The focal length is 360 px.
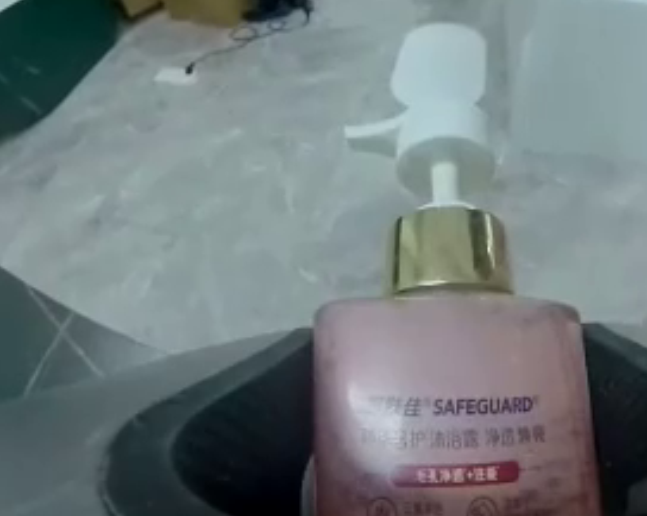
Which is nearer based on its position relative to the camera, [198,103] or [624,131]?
[624,131]

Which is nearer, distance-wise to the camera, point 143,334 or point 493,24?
point 143,334

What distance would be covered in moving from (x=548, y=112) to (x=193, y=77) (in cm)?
154.3

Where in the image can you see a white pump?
(438, 101)

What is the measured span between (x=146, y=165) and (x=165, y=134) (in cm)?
15.8

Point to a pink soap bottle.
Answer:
(450, 500)

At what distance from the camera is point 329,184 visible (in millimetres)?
1155

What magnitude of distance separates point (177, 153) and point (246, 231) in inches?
19.67

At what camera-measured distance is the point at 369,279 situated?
99.0 cm

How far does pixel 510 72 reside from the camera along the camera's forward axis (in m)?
1.101

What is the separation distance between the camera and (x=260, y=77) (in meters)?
1.495

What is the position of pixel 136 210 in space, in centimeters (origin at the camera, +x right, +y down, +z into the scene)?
(-65.8, -13.8, 129.2)

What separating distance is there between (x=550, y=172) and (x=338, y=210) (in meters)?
0.692

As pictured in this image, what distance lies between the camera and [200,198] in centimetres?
125.0

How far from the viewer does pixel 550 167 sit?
977mm

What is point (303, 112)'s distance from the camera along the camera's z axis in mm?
1334

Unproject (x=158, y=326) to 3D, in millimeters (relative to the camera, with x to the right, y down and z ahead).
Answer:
(-468, 204, 1082)

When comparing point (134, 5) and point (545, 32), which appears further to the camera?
point (134, 5)

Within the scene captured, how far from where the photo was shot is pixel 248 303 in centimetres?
105.0
